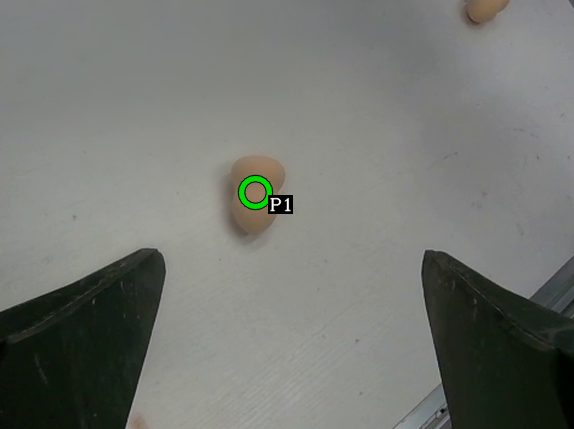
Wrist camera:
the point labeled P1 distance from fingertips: 186 mm
